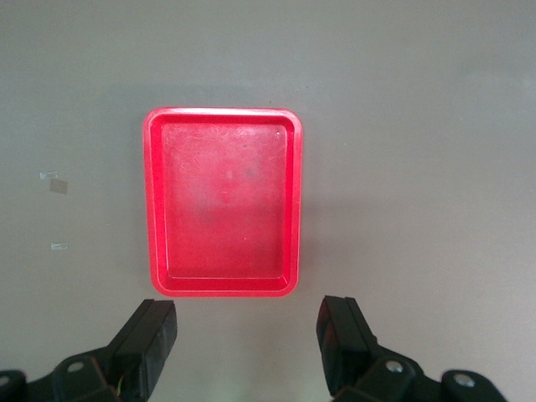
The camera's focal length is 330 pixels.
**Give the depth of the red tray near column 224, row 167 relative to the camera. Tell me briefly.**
The camera is 22.6 inches from the red tray near column 224, row 167.

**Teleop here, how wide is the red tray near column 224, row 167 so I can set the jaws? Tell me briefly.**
Around 10.4 inches across.

